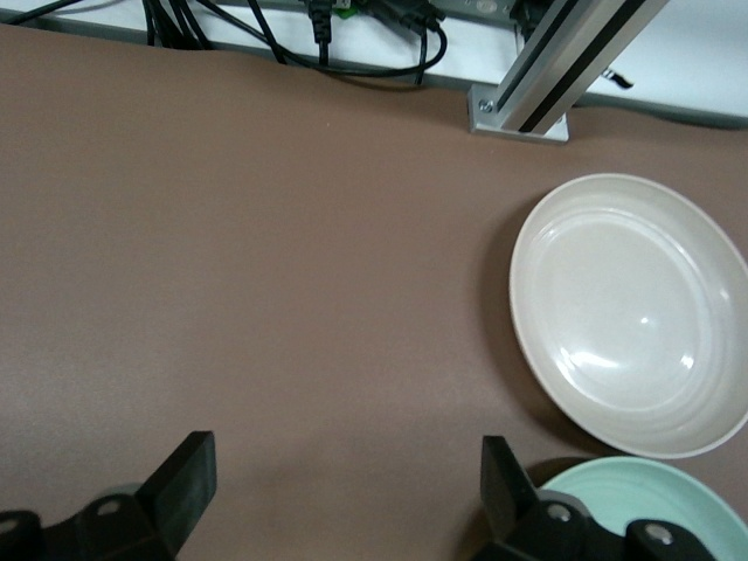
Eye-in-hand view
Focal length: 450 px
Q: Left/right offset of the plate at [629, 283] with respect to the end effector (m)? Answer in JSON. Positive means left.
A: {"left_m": -0.199}
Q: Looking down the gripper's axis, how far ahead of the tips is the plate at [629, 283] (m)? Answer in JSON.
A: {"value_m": 0.179}
